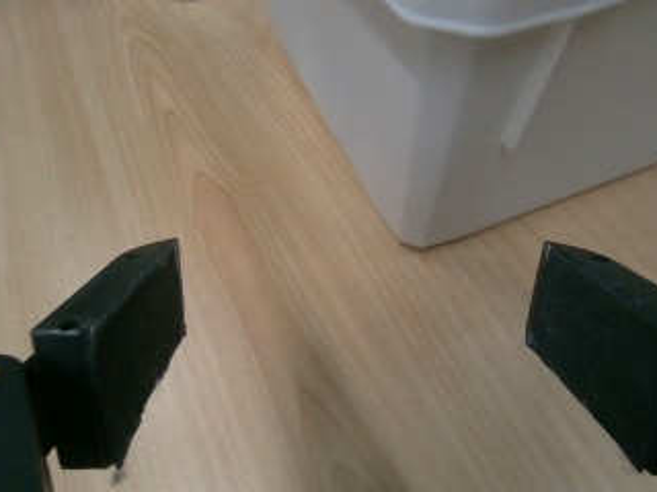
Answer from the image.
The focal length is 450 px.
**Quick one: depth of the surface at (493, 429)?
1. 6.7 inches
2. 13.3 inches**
1.

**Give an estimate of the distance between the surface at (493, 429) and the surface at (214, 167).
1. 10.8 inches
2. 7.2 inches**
2.

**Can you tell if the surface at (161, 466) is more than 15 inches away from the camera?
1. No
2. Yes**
1.

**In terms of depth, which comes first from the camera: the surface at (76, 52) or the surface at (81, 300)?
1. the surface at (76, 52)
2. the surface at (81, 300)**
2.

